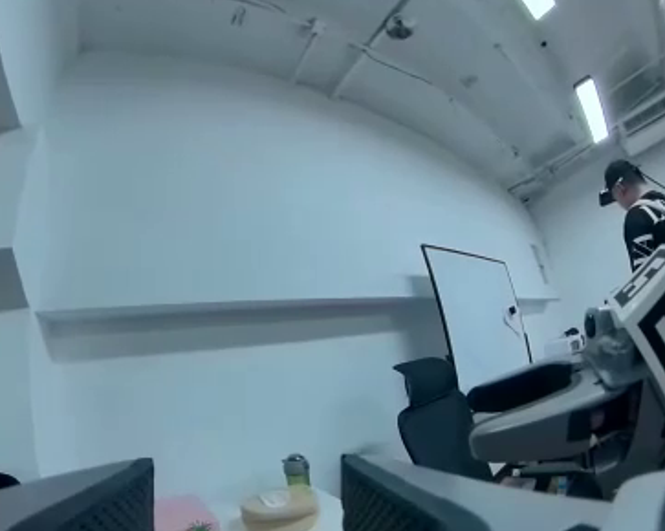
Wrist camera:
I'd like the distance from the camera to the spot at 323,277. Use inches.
47.9 inches
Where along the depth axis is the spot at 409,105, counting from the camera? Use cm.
231.8 centimeters
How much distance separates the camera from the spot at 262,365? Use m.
1.048 meters
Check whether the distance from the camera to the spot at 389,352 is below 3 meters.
yes
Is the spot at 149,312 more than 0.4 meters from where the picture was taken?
yes
